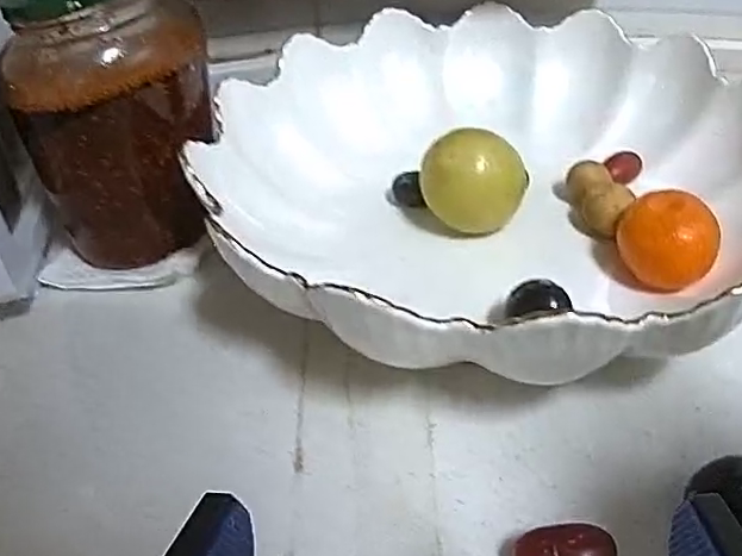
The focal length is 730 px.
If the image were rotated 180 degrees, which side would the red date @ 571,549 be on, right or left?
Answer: left
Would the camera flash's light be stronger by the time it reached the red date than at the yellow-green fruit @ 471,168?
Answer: yes
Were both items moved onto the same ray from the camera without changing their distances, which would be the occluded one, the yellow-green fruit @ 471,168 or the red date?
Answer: the yellow-green fruit
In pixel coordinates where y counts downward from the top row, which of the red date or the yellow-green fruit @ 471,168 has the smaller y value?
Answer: the yellow-green fruit
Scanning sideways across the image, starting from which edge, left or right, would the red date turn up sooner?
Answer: right
